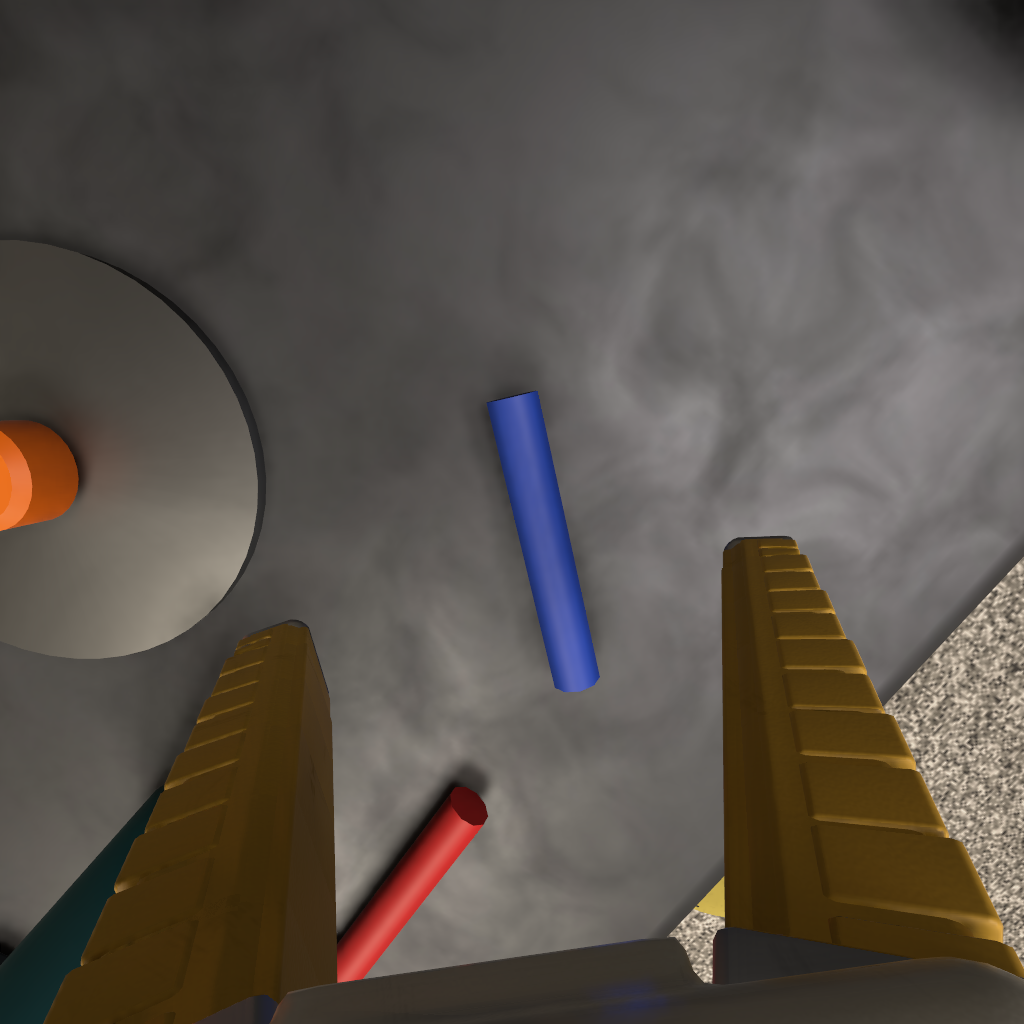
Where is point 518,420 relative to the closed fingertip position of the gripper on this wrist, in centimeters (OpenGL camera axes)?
(0.0, 6.9, -4.9)

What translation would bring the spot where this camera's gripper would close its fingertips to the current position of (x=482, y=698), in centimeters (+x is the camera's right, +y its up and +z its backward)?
(-1.6, -5.8, -10.2)

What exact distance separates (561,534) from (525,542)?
0.01 m

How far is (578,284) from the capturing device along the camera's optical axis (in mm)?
223

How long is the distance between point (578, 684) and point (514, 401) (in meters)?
0.12

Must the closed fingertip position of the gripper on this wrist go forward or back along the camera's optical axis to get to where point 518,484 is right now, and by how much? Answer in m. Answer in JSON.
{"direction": "forward", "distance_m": 0.056}

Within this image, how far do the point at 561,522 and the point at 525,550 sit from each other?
0.02 metres

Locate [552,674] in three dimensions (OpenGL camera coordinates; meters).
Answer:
(0.018, -0.073, -0.247)

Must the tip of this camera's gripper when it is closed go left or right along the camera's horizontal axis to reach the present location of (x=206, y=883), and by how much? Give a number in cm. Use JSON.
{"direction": "left", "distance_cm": 4.2}

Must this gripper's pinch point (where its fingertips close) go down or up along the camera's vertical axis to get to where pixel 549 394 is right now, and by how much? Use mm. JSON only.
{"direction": "up", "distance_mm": 83}

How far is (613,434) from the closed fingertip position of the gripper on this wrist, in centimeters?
10.6

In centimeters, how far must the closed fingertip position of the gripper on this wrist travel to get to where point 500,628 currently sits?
9.6

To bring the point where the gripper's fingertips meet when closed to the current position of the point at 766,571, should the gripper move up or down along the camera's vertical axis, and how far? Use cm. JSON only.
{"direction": "up", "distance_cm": 1.9}

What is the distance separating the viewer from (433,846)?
0.26 m

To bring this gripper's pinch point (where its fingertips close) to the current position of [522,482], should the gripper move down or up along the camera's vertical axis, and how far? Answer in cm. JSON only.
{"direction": "up", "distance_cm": 4.5}

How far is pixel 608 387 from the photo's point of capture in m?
0.23

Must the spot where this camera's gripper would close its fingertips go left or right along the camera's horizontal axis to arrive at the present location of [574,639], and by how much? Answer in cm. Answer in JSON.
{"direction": "right", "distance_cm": 2.5}

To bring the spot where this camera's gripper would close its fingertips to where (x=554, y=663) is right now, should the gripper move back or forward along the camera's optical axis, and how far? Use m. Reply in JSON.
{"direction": "forward", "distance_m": 0.077}

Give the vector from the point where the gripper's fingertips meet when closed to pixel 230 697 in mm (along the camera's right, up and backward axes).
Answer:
(-64, -7, 45)

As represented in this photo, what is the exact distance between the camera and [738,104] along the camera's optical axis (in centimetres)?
20.7
